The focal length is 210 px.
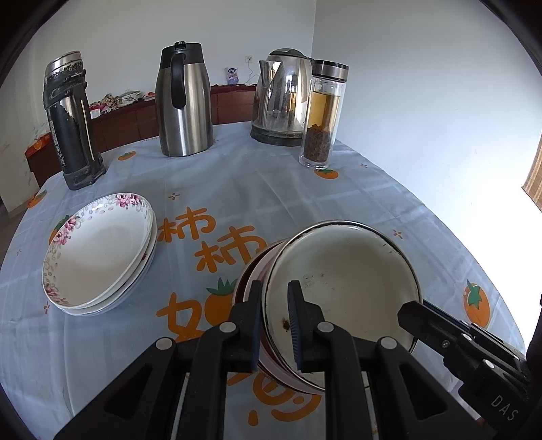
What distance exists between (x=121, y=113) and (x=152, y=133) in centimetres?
42.5

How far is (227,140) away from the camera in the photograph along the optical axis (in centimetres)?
48.0

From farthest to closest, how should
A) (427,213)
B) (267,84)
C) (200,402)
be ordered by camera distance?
(267,84) > (427,213) > (200,402)

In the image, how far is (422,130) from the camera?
3.454ft

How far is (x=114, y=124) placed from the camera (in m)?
1.362

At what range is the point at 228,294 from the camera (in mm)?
198

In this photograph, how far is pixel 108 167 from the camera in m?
0.379

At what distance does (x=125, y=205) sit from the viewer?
0.749ft

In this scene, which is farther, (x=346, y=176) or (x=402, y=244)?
(x=346, y=176)

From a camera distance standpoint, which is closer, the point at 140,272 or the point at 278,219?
the point at 140,272

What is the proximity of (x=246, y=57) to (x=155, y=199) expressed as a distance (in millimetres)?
2395

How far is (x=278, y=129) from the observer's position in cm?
45.7

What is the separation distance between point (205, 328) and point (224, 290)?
0.144 feet

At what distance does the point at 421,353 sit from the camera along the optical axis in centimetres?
15.3

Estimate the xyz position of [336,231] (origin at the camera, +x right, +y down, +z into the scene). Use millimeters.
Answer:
(44, -1, 140)

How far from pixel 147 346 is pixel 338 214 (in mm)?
297

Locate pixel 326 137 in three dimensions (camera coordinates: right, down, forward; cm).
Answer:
(10.2, -18.2, 35.9)

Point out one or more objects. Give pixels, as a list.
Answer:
- red bowl (251,274)
